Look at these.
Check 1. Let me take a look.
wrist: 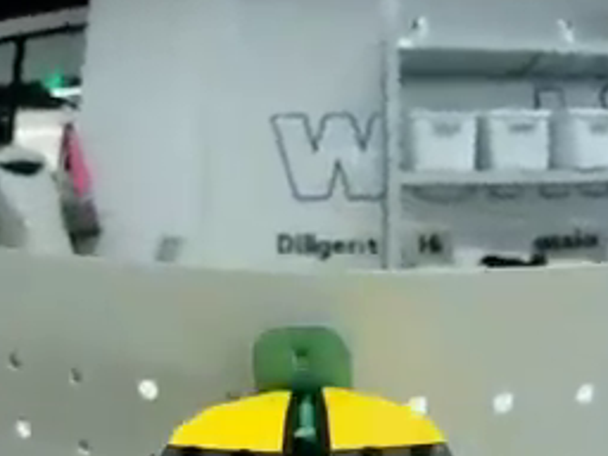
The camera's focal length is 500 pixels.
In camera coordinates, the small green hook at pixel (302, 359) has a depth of 0.12m.
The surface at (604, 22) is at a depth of 2.40m.
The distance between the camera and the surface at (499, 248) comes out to 2.46m.
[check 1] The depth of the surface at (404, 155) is 2.04m.
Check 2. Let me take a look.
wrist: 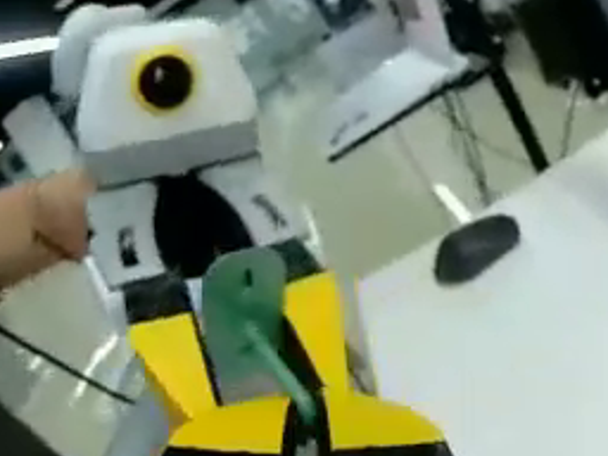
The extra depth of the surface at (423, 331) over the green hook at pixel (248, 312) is 0.34m.
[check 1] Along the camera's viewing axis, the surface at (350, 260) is 2.67m out.
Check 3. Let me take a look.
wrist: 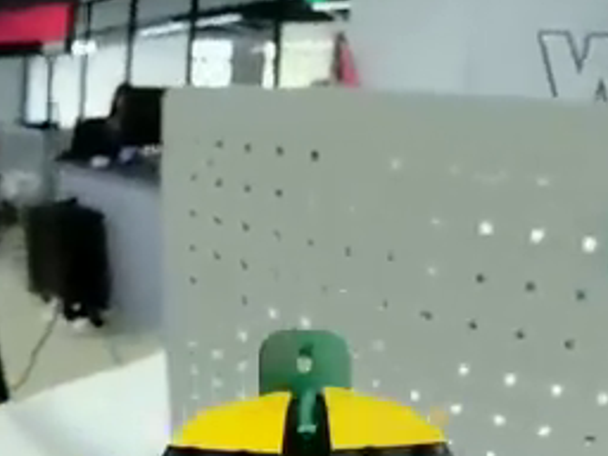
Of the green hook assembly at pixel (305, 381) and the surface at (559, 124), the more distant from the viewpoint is the surface at (559, 124).
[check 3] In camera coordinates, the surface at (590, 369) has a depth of 0.21m.
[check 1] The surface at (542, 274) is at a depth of 0.13m.
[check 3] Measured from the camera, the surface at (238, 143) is 0.32m away.
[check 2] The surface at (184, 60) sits 0.18m from the camera.
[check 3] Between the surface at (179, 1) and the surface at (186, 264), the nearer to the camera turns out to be the surface at (186, 264).
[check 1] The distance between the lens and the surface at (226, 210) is 2.73m.
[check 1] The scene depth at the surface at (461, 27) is 2.53m.
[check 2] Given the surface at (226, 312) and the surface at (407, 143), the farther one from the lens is the surface at (407, 143).
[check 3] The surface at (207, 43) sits 4.36m from the camera.
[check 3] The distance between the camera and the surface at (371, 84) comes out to 2.77m.
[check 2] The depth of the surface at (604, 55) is 2.11m.
